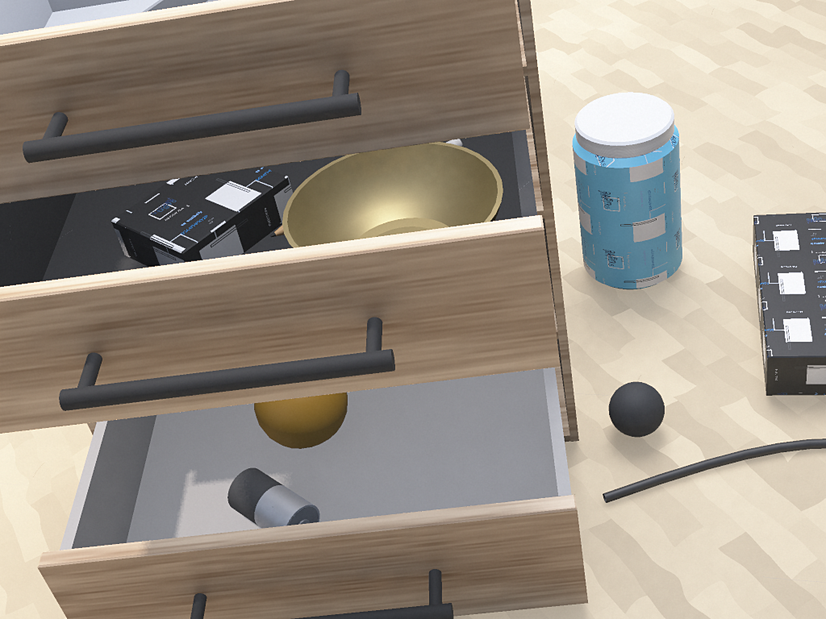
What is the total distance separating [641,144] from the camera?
35.33 inches

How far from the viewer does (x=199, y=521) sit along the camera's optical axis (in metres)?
0.86

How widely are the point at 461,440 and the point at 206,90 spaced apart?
14.52 inches

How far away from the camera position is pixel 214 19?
1.910 feet

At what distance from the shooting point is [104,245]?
78.6 cm

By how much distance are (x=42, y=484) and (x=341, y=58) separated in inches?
19.42

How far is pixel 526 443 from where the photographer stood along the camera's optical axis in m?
0.86

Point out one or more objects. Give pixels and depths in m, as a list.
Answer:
- bowl (393, 194): 0.748 m
- jar (628, 189): 0.918 m

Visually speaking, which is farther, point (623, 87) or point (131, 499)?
point (623, 87)

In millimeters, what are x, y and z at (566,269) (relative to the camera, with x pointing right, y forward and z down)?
(132, 1024, -34)

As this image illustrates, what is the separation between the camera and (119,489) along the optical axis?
0.85 metres

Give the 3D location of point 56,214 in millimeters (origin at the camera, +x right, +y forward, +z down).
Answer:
(-241, 802, -64)

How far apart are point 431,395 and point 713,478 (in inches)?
8.75

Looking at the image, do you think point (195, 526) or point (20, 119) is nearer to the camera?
point (20, 119)

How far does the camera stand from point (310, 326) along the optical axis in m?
0.61

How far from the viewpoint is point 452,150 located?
730mm

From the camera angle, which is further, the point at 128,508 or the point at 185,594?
the point at 128,508

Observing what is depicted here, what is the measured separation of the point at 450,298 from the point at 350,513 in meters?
0.29
